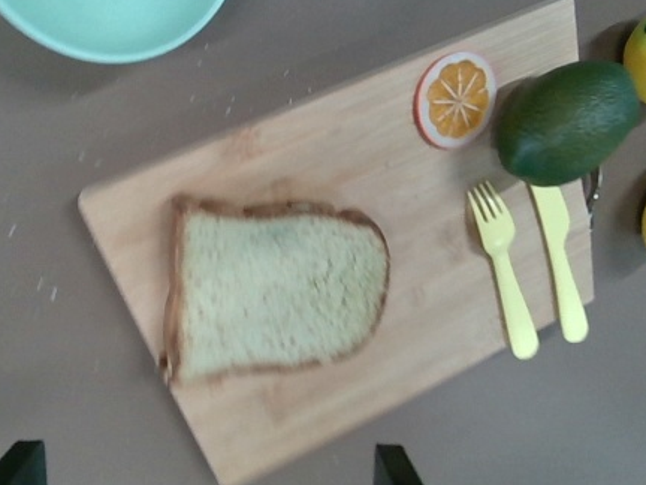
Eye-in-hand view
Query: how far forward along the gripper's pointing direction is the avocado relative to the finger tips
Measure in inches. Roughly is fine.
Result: 7
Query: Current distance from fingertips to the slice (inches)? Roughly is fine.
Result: 8
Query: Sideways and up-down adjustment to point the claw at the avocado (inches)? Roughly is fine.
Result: 7 to the right / 4 up
